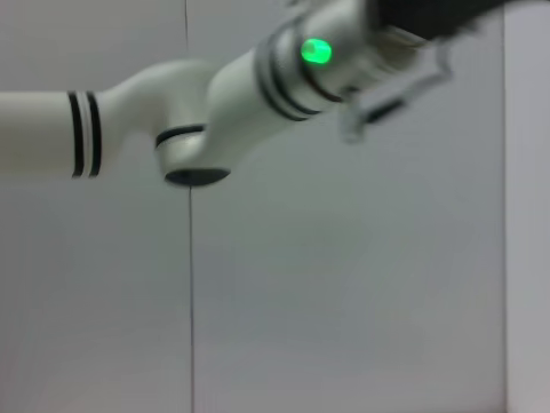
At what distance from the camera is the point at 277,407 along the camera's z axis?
834 millimetres

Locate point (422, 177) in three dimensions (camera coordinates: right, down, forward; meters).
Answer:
(0.184, -0.036, 0.867)

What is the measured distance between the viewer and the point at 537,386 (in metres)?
0.840

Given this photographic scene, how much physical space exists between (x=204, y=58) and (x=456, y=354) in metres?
0.481

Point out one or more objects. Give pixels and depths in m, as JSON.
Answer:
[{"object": "plain grey wall", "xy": [336, 264], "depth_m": 0.845}]

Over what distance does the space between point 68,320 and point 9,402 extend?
106mm

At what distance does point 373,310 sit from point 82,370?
35.1 cm

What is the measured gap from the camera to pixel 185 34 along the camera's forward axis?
0.773 meters

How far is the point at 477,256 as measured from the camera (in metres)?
0.887

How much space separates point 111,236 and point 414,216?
1.212ft

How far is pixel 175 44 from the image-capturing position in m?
0.770

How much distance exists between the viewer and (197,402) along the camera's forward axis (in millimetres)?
809

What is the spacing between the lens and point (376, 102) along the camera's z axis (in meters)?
0.843

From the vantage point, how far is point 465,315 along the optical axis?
2.898ft

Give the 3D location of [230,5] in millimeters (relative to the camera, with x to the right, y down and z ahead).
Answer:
(-50, -226, 786)
